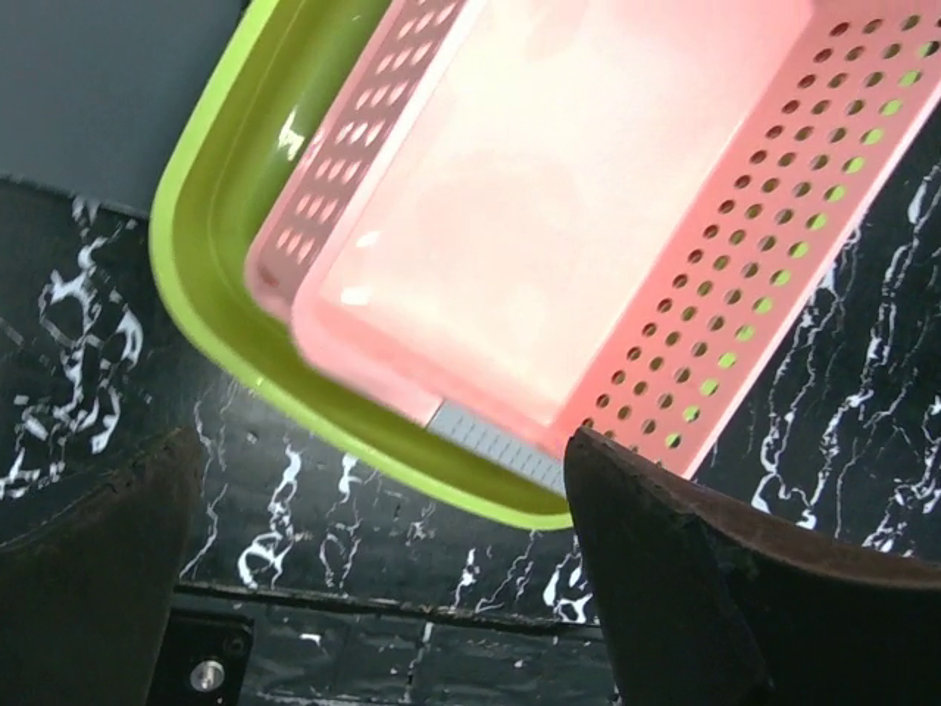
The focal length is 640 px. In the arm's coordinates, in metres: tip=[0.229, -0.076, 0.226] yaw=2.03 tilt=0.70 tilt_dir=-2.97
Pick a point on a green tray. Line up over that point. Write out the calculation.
Green tray: at (300, 37)
Spot straight below the gripper: (345, 382)
Error right in the image ≈ 0.003 m
Error up in the image ≈ 0.136 m
Image right, in the arm's axes = (cos(yaw), sin(yaw)) = (cos(2.03), sin(2.03)) = (-0.443, 0.896)
Image up, in the arm's axes = (-sin(yaw), cos(yaw)) = (-0.896, -0.443)
Move = error right × image right + error up × image up = 0.003 × (-0.443, 0.896) + 0.136 × (-0.896, -0.443) = (-0.123, -0.058) m
Goal = tip + move = (0.229, -0.076) + (-0.123, -0.058) = (0.106, -0.134) m
Length of the move = √((-0.123)² + (-0.058)²) = 0.136 m
Lined up to begin with (within 0.02 m)? 0.136 ≥ 0.02, so no
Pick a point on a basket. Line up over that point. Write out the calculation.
Basket: at (543, 272)
Spot straight below the gripper: (345, 382)
Error right in the image ≈ 0.119 m
Error up in the image ≈ 0.024 m
Image right, in the arm's axes = (cos(yaw), sin(yaw)) = (cos(2.03), sin(2.03)) = (-0.443, 0.896)
Image up, in the arm's axes = (-sin(yaw), cos(yaw)) = (-0.896, -0.443)
Move = error right × image right + error up × image up = 0.119 × (-0.443, 0.896) + 0.024 × (-0.896, -0.443) = (-0.074, 0.096) m
Goal = tip + move = (0.229, -0.076) + (-0.074, 0.096) = (0.155, 0.020) m
Length of the move = √((-0.074)² + 0.096²) = 0.121 m
Lined up to begin with (within 0.02 m)? 0.121 ≥ 0.02, so no
